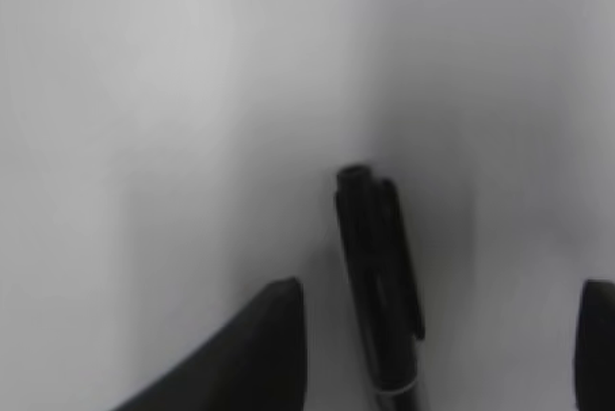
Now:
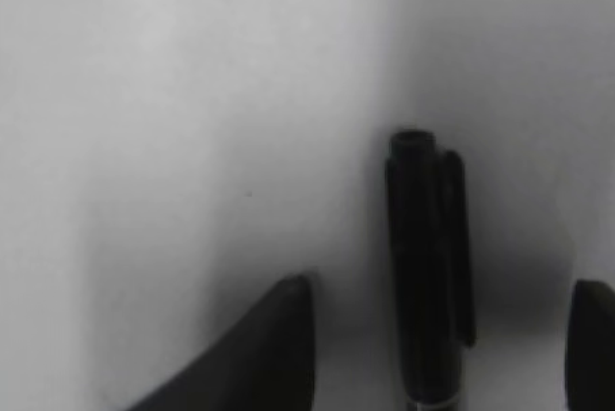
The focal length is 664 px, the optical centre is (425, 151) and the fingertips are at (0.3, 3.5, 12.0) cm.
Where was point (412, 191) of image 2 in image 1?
[357, 213]
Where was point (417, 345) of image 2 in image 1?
[375, 339]
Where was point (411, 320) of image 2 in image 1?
[367, 319]
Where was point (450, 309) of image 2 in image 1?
[399, 308]
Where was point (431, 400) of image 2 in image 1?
[390, 387]
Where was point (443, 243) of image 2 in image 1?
[387, 253]
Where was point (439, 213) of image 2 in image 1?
[381, 229]
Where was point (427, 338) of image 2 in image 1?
[382, 333]
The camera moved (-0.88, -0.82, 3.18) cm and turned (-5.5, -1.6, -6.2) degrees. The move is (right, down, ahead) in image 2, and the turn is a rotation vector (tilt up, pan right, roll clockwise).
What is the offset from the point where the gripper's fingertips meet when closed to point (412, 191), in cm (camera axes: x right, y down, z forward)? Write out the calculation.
In image 1: (357, 213)
Lens distortion: small
Corrected for the turn = (357, 213) rotated by (5.5, 1.6, 6.2) degrees = (373, 142)
Parallax in y = 142 - 191 = -49 px
Pixels from centre = 142 - 151 = -9 px
Depth = (focal length × move down - pixels from centre × move ahead) / parallax = (664 × (-0.82) - (-9) × 3.18) / (-49) = (-544.48 - (-28.62)) / (-49) = -515.86 / (-49) = 10.5 cm
Right of the camera = (x - centre x) × depth / focal length = (412 - 425) × 10.5 / 664 = -0.2 cm
Down from the camera = (y - centre y) × depth / focal length = (191 - 151) × 10.5 / 664 = 0.6 cm
Offset = (right, down, depth) - fingertips = (-0.2, 0.6, 10.5) - (0.3, 3.5, 12.0) = (-0.5, -2.9, -1.5) cm
Would the fingertips close on that exact spot? no
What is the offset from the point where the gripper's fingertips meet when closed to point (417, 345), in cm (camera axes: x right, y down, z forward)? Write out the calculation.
In image 1: (375, 339)
Lens distortion: small
Corrected for the turn = (375, 339) rotated by (5.5, 1.6, 6.2) degrees = (378, 266)
Parallax in y = 266 - 345 = -79 px
Pixels from centre = 266 - 151 = 115 px
Depth = (focal length × move down - pixels from centre × move ahead) / parallax = (664 × (-0.82) - 115 × 3.18) / (-79) = (-544.48 - 365.7) / (-79) = -910.18 / (-79) = 11.5 cm
Right of the camera = (x - centre x) × depth / focal length = (417 - 425) × 11.5 / 664 = -0.1 cm
Down from the camera = (y - centre y) × depth / focal length = (345 - 151) × 11.5 / 664 = 3.4 cm
Offset = (right, down, depth) - fingertips = (-0.1, 3.4, 11.5) - (0.3, 3.5, 12.0) = (-0.4, -0.1, -0.5) cm
Would the fingertips close on that exact spot? yes
